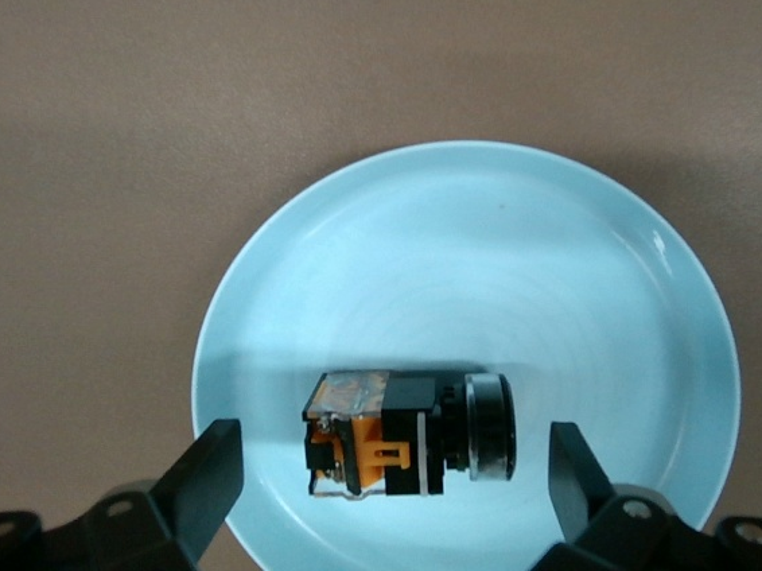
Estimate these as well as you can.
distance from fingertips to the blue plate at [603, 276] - 90 mm
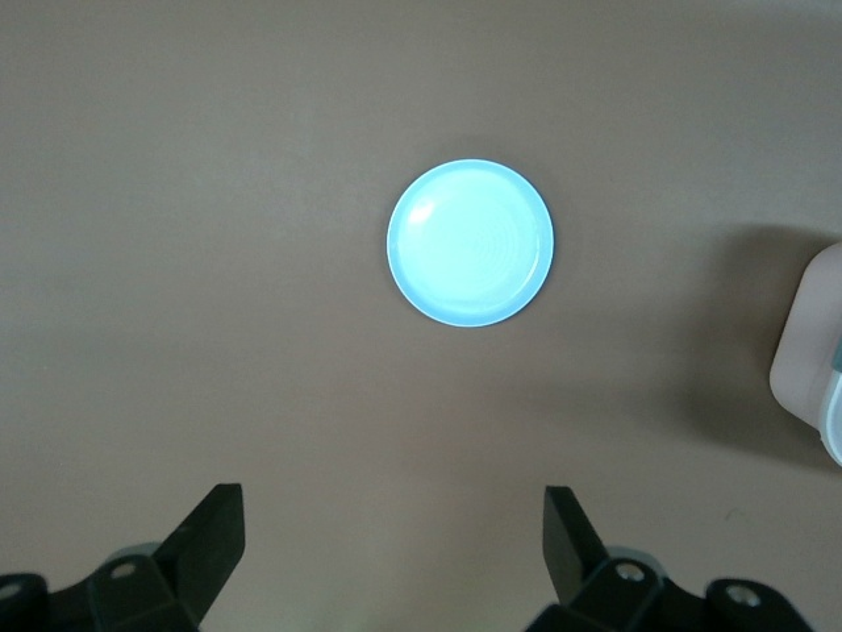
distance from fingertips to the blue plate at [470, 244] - 448 mm
